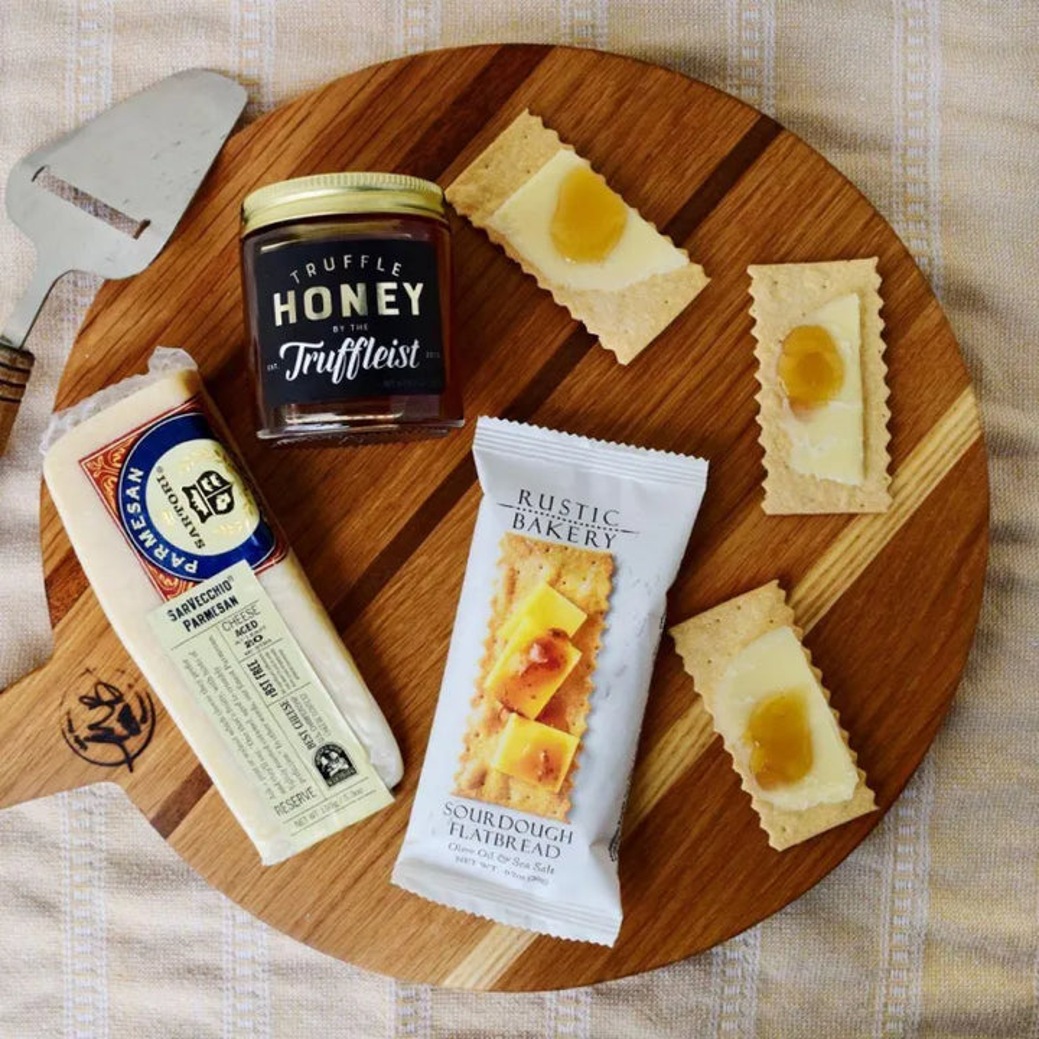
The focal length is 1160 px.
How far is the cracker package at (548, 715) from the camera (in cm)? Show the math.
Edge pixels: (594, 440), (501, 924)
Physical size ≈ 16.1 cm
Size in the image = √((594 - 501)² + (924 - 440)²) = 493 px
Distance = focal length × physical size / size in the image = 1160 × 16.1 / 493 = 37.9 cm
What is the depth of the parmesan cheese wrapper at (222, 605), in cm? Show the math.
Edge pixels: (96, 393), (335, 834)
Physical size ≈ 16.1 cm
Size in the image = √((335 - 96)² + (834 - 393)²) = 502 px
Distance = focal length × physical size / size in the image = 1160 × 16.1 / 502 = 37.2 cm
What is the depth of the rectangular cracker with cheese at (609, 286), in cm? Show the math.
Edge pixels: (482, 152), (670, 325)
Physical size ≈ 8.5 cm
Size in the image = √((670 - 482)² + (325 - 152)²) = 255 px
Distance = focal length × physical size / size in the image = 1160 × 8.5 / 255 = 38.7 cm
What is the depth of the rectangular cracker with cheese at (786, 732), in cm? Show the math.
Edge pixels: (721, 603), (823, 832)
Physical size ≈ 8.4 cm
Size in the image = √((823 - 721)² + (832 - 603)²) = 251 px
Distance = focal length × physical size / size in the image = 1160 × 8.4 / 251 = 38.8 cm
